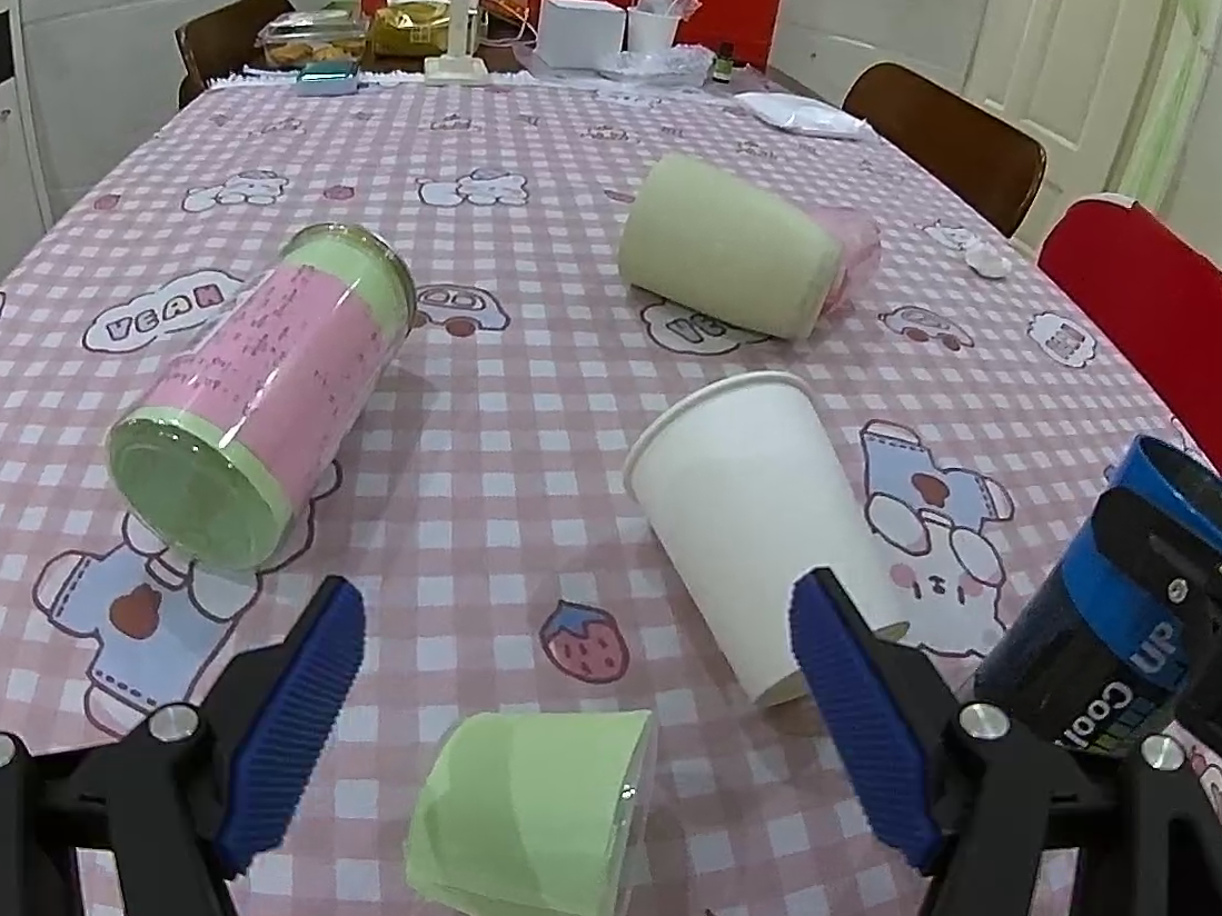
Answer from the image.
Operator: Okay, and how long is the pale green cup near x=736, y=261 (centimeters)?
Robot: around 10.8 centimeters
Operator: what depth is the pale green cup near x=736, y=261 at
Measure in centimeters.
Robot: around 32.5 centimeters
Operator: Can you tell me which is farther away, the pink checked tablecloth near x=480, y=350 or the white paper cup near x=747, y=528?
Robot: the pink checked tablecloth
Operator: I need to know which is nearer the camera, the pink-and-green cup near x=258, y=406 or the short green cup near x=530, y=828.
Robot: the short green cup
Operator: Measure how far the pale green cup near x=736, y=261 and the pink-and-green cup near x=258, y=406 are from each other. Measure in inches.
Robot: around 9.1 inches
